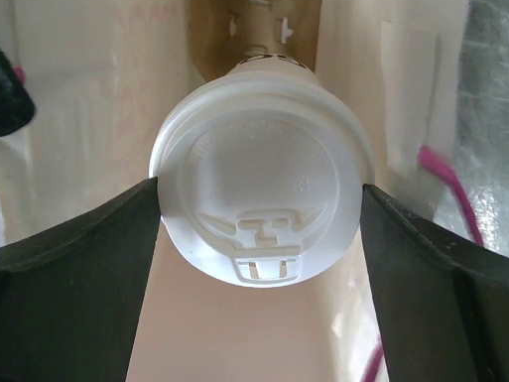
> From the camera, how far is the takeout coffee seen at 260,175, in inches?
It's roughly 5.5in from the lens.
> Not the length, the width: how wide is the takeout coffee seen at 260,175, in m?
Probably around 0.083m.
